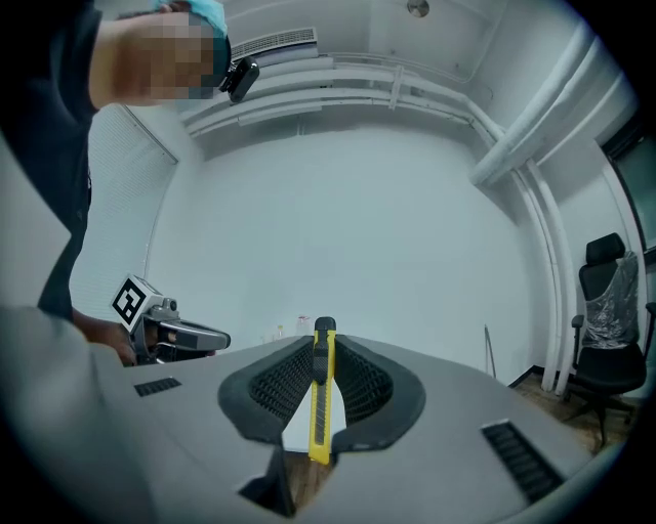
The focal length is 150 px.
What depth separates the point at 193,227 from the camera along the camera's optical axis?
1.126m

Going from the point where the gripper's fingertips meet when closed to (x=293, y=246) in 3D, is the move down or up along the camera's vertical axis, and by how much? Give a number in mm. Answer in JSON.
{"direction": "up", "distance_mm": 143}

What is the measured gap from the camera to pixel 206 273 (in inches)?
39.76

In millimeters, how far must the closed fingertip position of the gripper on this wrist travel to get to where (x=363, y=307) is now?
896

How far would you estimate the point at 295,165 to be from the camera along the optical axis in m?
1.240

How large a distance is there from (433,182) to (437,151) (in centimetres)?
52.7

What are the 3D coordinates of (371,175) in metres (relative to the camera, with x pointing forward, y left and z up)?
(1.180, -0.364, 0.704)

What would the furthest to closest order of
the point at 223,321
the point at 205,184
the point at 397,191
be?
the point at 205,184, the point at 397,191, the point at 223,321

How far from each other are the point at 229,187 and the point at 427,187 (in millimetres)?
1789

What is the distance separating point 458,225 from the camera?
41.02 inches

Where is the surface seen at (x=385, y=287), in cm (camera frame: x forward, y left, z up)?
(96.1, -37.5, -18.1)

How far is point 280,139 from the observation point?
53.26 inches

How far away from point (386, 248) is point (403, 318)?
1.587 feet

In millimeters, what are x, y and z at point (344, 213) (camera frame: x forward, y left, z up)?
(1095, -122, 335)

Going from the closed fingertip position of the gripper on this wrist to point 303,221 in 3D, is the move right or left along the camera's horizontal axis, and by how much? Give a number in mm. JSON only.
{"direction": "left", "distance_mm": 168}

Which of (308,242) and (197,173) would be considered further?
(197,173)

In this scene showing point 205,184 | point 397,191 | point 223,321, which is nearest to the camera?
point 223,321

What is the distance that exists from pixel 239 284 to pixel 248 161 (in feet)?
3.972

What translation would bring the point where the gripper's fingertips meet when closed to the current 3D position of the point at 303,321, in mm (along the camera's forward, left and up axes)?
(765, 136, -319)

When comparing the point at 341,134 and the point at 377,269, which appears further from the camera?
the point at 341,134

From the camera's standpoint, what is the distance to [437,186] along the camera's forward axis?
3.741ft

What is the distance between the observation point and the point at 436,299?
3.023 ft

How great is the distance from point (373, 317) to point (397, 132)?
1879mm

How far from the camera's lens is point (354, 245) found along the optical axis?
1.034 meters

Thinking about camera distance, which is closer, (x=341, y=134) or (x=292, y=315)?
(x=292, y=315)

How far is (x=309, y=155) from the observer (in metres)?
1.267

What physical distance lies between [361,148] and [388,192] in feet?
1.845
